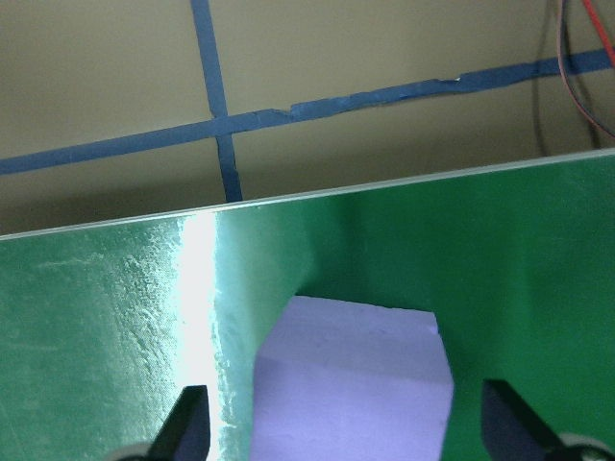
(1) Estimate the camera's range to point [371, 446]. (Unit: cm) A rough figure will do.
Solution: 15 centimeters
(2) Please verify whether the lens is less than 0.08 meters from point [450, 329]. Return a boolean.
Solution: false
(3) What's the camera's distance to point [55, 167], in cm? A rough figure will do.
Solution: 27 centimeters
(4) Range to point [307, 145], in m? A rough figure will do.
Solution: 0.24 meters
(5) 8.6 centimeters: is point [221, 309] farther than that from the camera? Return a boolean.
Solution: true
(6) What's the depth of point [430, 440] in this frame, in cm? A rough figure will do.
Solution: 14 centimeters
